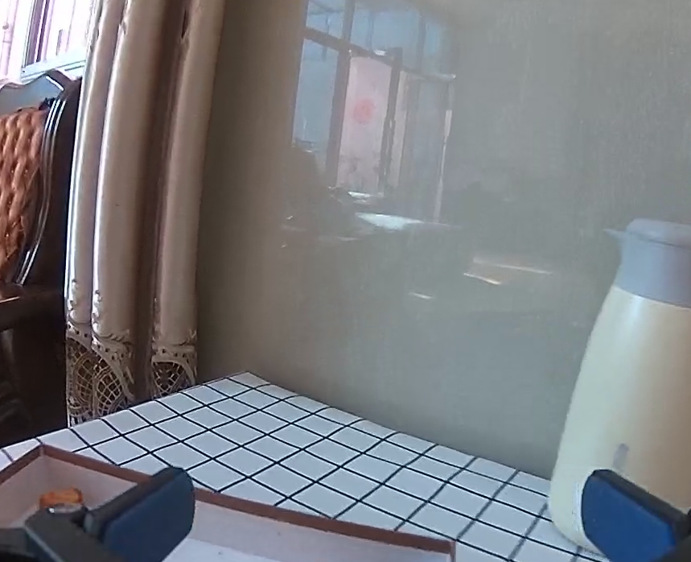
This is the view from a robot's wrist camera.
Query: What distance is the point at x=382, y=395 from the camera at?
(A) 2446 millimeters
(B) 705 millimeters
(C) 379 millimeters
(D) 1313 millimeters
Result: B
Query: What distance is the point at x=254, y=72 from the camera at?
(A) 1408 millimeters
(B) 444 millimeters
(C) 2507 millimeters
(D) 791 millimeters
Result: D
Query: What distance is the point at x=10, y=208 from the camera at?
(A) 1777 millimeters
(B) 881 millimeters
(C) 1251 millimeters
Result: B
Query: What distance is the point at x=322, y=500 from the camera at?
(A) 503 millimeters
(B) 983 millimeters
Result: A
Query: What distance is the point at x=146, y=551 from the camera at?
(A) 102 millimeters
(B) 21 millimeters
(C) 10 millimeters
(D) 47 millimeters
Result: A
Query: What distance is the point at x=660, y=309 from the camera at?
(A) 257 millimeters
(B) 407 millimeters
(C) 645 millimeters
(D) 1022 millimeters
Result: B
